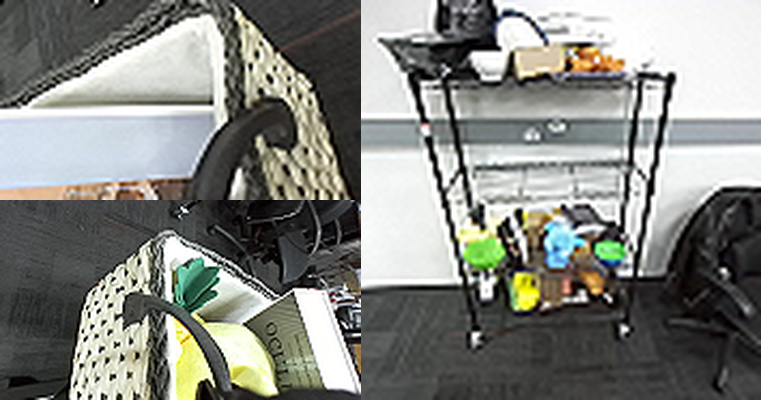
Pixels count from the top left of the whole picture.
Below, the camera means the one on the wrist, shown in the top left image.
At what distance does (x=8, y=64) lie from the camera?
5.603 feet

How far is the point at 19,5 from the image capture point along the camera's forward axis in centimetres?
166.2

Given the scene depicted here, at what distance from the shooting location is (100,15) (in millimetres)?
1259

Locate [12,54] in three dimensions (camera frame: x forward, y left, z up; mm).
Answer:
(1688, 989, 270)

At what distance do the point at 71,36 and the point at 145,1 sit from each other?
0.452 m

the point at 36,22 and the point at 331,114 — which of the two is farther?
the point at 36,22

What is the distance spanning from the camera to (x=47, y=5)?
149.4 cm

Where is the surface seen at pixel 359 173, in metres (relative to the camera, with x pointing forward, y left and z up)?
(0.734, -0.391, -0.163)

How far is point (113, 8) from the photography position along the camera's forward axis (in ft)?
3.974

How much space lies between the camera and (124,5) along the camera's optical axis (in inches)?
46.50

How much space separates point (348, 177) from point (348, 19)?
1.186ft

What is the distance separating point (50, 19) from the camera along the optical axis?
1.473m

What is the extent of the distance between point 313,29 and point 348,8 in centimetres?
8.2

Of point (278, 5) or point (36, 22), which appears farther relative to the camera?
point (36, 22)

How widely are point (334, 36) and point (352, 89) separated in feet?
0.427

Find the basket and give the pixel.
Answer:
(292,184)

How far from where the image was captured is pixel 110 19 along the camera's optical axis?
4.018 feet
